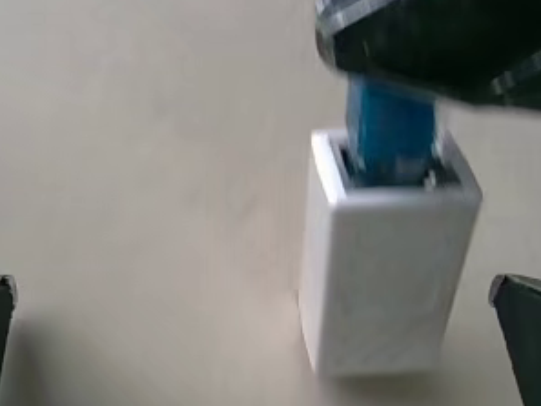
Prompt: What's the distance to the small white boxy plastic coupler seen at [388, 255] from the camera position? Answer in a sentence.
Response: The distance from the camera to the small white boxy plastic coupler seen at [388, 255] is 3.6 inches.

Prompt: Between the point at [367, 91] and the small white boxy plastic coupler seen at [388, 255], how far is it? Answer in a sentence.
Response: Measured in 3D, the distance from the small white boxy plastic coupler seen at [388, 255] to the point at [367, 91] is 0.8 inches.

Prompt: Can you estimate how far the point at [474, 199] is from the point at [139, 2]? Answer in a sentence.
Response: Measured point to point, the point at [139, 2] and the point at [474, 199] are 3.0 inches apart.

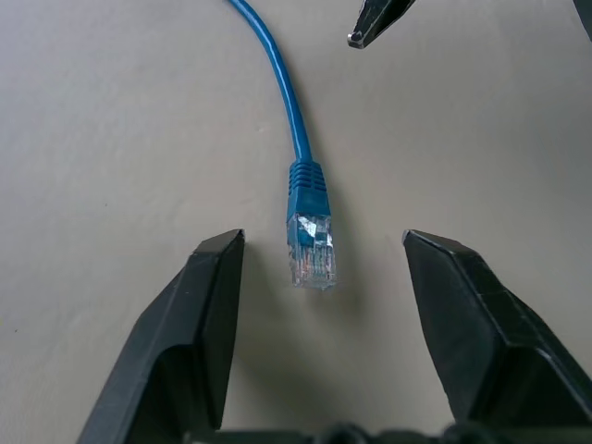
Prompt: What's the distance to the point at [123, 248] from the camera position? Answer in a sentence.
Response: The distance from the camera to the point at [123, 248] is 3.8 inches.

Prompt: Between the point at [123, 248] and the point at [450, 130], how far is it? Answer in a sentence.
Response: Measured in 3D, the distance from the point at [450, 130] to the point at [123, 248] is 4.6 inches.

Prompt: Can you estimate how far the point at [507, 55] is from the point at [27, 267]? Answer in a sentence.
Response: Measured point to point, the point at [27, 267] and the point at [507, 55] are 7.8 inches apart.

